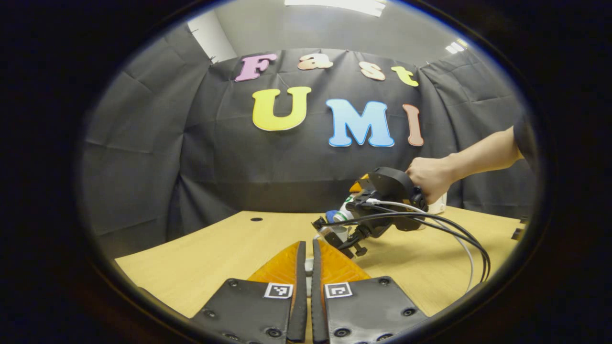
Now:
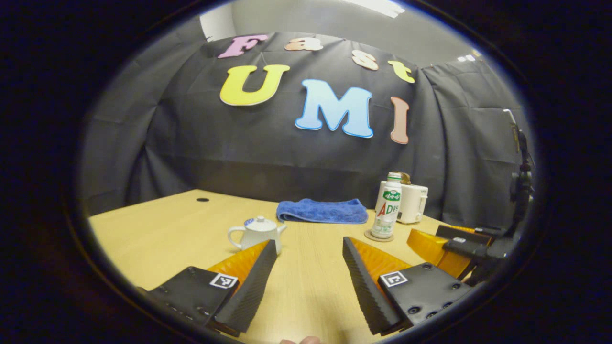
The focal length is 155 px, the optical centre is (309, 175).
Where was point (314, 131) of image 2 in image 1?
[346, 147]
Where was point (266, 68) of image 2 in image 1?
[289, 91]
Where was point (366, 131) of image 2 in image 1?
[388, 140]
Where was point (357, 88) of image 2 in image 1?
[373, 101]
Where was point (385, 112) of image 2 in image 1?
[400, 120]
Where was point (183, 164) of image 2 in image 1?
[226, 188]
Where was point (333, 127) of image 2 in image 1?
[360, 141]
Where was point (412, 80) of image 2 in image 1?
[416, 83]
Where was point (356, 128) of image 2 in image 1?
[380, 140]
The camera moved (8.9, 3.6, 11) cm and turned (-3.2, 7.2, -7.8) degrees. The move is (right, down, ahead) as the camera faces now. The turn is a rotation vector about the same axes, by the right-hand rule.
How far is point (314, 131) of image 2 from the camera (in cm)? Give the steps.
Same point in image 1: (346, 147)
Lens distortion: too large to triangulate
Depth by eye: about 64.5 cm
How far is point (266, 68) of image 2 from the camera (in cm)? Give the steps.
Same point in image 1: (289, 91)
Lens distortion: too large to triangulate
Depth by eye: about 59.3 cm
